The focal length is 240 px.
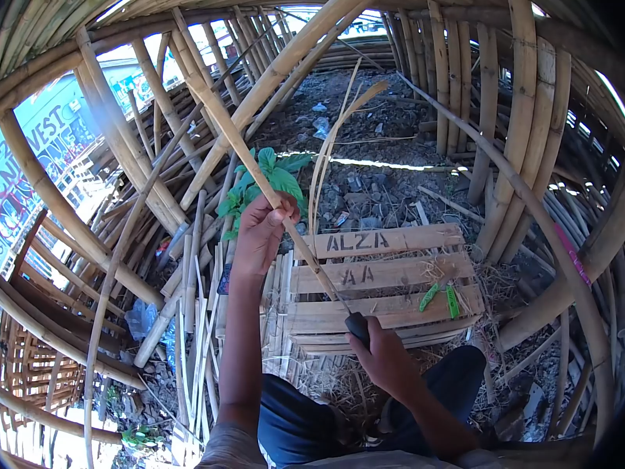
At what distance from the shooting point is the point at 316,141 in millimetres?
1948

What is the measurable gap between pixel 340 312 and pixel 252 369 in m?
0.352

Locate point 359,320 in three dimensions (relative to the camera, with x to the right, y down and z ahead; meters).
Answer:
(0.078, 0.140, 0.372)

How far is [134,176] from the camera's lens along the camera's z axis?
3.482 feet

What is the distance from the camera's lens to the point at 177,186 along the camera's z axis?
1565mm

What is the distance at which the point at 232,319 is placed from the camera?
0.338 metres

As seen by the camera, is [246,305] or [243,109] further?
[243,109]

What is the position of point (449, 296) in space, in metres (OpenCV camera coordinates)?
(0.405, 0.182, 0.604)

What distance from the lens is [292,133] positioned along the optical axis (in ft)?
7.070

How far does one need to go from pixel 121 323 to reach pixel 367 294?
1.500 m

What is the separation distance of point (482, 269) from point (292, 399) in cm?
102.9

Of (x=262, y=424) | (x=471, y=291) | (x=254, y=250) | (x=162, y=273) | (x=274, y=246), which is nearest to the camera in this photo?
(x=254, y=250)

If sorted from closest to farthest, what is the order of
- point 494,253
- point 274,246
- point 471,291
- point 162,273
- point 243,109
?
point 274,246
point 471,291
point 243,109
point 494,253
point 162,273

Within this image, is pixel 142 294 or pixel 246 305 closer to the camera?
pixel 246 305

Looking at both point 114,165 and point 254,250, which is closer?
point 254,250

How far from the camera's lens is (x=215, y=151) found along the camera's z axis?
92.2 cm

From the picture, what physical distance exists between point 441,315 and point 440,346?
0.337 meters

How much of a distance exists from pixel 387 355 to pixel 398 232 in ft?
1.771

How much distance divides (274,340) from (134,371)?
34.68 inches

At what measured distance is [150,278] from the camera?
1.368 m

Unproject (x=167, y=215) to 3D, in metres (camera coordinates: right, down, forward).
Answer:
(-0.906, -0.119, 1.308)

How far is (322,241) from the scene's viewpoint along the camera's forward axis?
798mm

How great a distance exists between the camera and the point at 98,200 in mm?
1970
